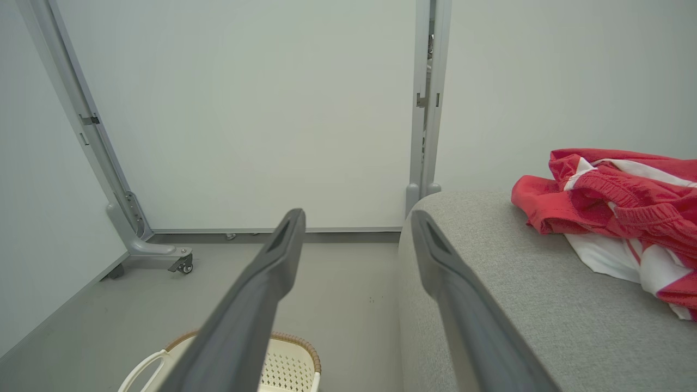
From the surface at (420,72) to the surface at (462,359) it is 75 cm.
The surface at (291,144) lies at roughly 80 cm from the camera.
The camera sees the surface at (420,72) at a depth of 69 cm.
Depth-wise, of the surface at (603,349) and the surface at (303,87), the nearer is the surface at (603,349).
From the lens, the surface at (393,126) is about 76 cm away.
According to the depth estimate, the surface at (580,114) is 70 cm from the camera.
